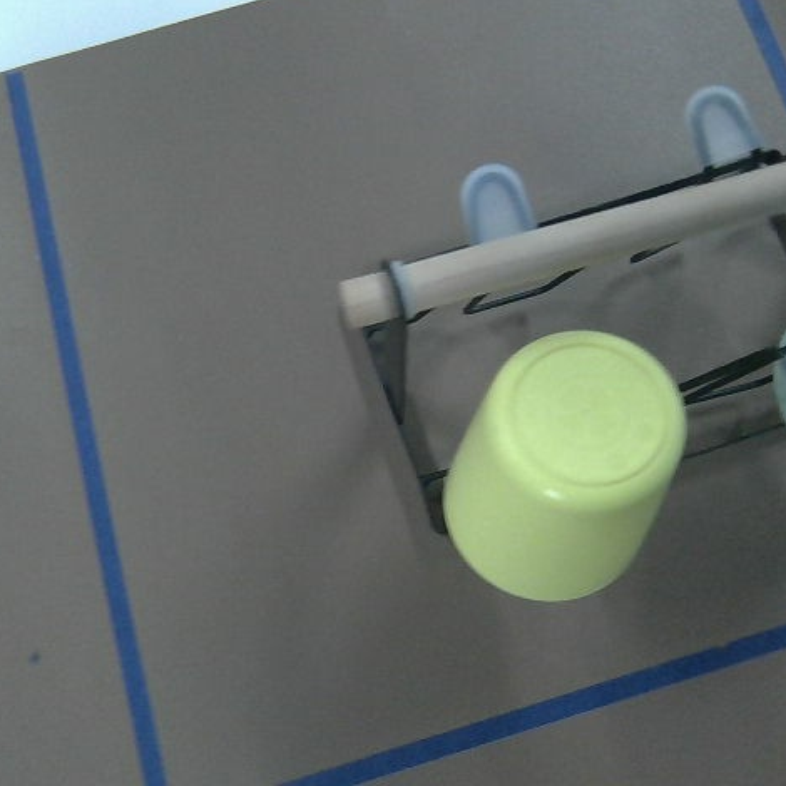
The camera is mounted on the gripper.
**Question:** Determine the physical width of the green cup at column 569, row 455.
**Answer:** ~5.9 cm

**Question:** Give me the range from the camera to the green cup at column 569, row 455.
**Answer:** ~21.7 cm

